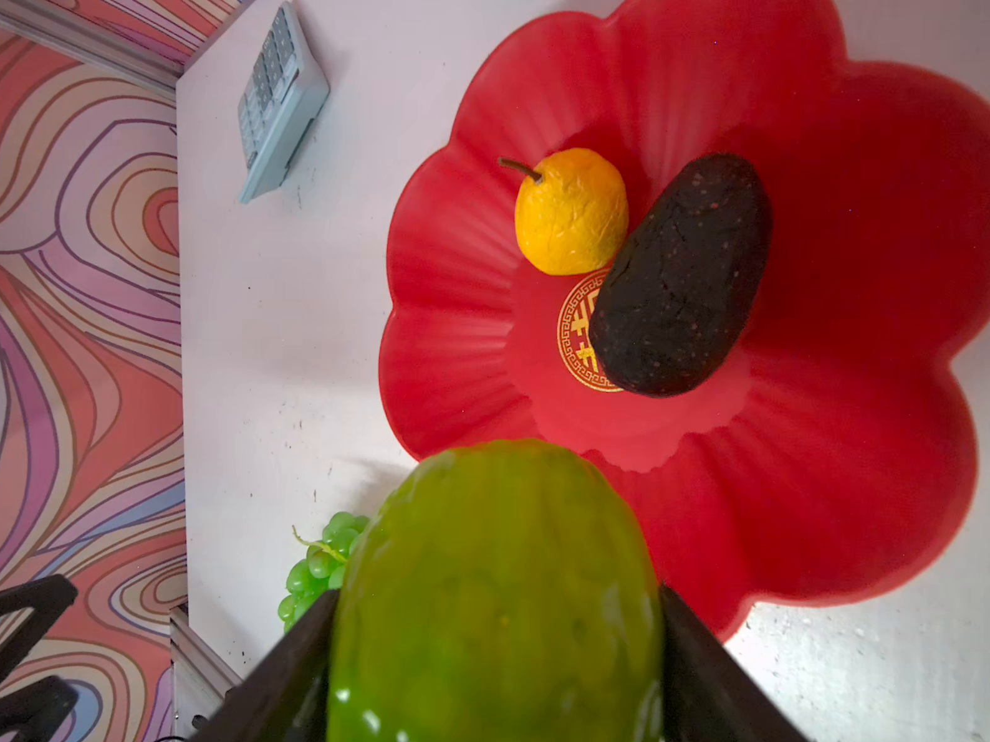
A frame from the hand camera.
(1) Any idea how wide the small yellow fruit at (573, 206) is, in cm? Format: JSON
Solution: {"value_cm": 5.0}
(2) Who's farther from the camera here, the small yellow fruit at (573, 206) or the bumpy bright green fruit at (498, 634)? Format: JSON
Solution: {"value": "small yellow fruit"}
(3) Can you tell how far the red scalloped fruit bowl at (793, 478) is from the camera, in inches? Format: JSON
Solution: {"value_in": 6.3}
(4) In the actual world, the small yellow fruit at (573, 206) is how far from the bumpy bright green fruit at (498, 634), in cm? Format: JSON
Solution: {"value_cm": 15.9}
